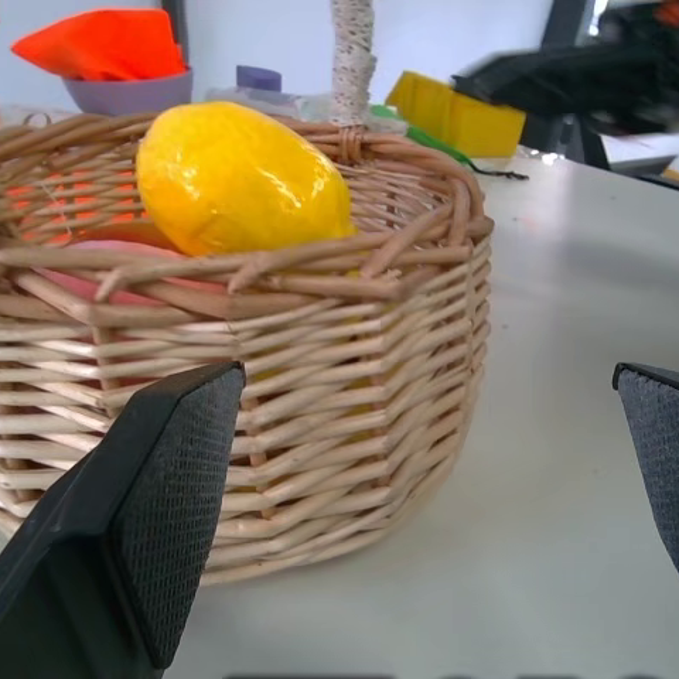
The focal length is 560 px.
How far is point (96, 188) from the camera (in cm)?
25.3
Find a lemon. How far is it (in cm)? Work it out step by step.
Location: (241, 176)
Edge pixels: (138, 184), (335, 167)
Span in the image = √((335 − 138)² + (184 − 167)²) = 198 px
Actual span ≈ 6.2 cm
Distance = focal length × actual span / span in the image = 560 × 6.2 / 198 = 17.5 cm
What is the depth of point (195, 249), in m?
0.175
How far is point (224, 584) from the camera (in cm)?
17.1
